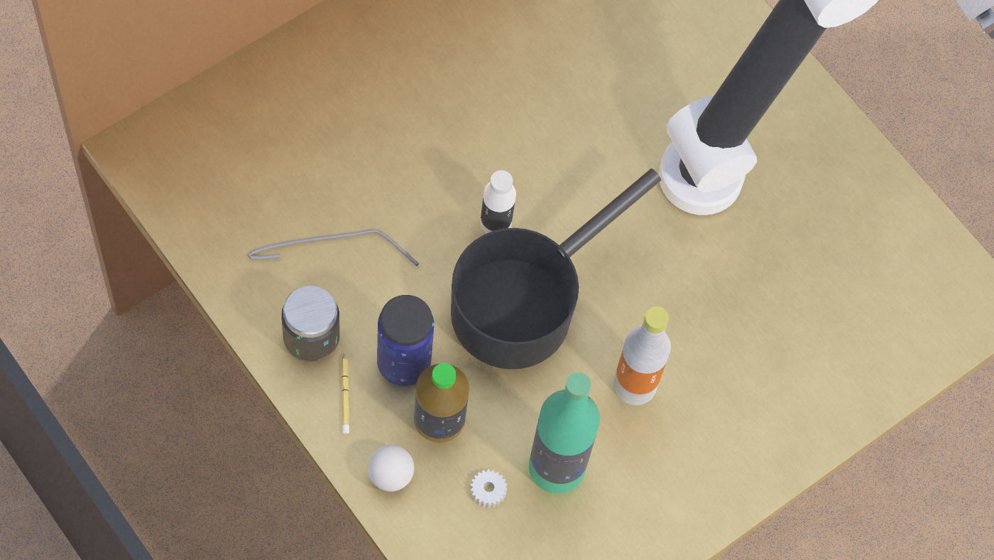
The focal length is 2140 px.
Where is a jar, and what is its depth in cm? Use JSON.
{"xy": [405, 340], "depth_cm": 274.9}
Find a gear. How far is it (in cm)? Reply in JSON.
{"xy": [485, 495], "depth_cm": 281.5}
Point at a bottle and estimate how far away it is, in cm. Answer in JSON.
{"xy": [564, 436], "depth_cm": 265.7}
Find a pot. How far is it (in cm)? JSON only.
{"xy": [525, 288], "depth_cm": 295.1}
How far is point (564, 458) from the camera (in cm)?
271.0
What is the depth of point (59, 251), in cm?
359.5
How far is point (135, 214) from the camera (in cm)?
296.6
